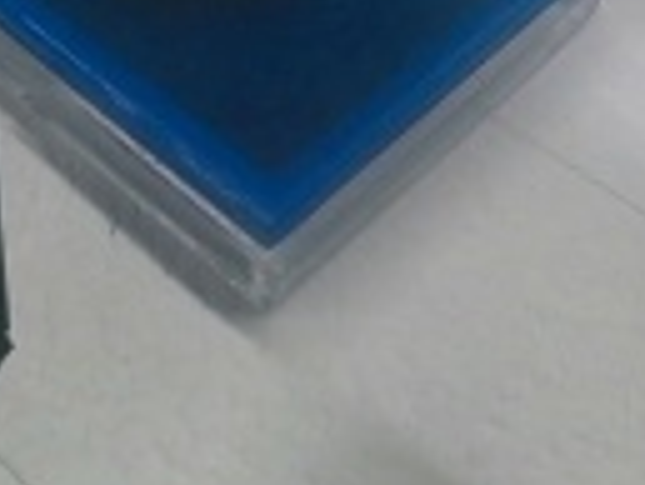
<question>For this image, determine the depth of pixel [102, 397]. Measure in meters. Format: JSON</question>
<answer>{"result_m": 0.150}</answer>
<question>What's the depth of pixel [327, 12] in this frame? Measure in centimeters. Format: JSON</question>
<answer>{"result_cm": 17.2}</answer>
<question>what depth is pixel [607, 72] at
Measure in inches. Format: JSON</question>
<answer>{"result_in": 7.5}</answer>
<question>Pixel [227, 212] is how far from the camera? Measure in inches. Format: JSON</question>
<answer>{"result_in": 6.0}</answer>
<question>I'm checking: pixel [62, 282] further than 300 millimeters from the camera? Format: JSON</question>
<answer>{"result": false}</answer>
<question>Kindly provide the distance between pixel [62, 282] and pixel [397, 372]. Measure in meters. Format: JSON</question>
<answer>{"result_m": 0.050}</answer>
